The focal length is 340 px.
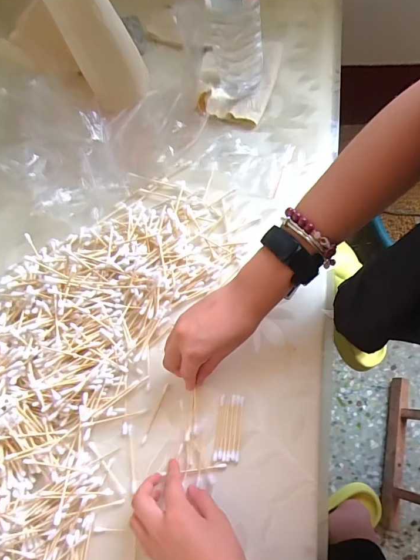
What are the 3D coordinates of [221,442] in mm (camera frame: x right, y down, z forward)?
(13, 173, 333)

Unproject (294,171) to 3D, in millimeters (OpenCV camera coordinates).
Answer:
(114, -134, 457)

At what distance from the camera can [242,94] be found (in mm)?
511

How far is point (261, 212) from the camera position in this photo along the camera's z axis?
17.53 inches

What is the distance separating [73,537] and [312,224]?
381 mm

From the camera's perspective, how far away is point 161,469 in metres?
0.33

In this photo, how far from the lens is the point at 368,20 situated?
0.52m

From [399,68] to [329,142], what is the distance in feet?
1.52

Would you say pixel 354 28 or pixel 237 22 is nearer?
pixel 237 22

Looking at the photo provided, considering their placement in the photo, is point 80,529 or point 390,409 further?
point 390,409

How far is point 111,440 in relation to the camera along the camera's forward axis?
364 millimetres

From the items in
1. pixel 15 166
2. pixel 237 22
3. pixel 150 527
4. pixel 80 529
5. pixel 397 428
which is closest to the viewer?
pixel 150 527

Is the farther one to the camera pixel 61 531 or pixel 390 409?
pixel 390 409

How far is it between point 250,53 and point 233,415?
0.44m

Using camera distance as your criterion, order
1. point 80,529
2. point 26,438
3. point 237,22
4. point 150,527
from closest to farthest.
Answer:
point 150,527 → point 80,529 → point 26,438 → point 237,22

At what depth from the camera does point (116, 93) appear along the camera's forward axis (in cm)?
53.3

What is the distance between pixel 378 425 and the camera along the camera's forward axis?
63.7 centimetres

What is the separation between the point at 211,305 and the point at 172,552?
0.21 meters

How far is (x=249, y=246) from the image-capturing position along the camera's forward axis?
42.3cm

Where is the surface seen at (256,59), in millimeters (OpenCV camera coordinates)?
(68, -274, 489)

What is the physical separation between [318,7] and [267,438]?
0.57 metres

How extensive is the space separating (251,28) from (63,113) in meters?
0.27

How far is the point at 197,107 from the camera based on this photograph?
511 millimetres
